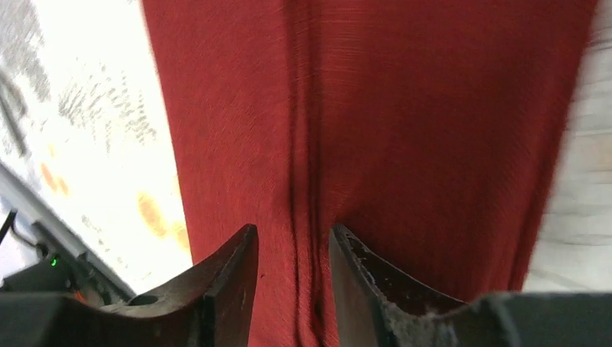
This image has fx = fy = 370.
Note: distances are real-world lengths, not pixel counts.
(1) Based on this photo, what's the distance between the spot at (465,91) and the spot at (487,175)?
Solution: 25 millimetres
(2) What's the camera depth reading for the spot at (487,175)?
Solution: 107 millimetres
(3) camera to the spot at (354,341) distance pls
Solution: 87 millimetres
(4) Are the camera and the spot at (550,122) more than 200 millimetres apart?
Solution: No
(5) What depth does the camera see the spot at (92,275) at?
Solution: 399 millimetres
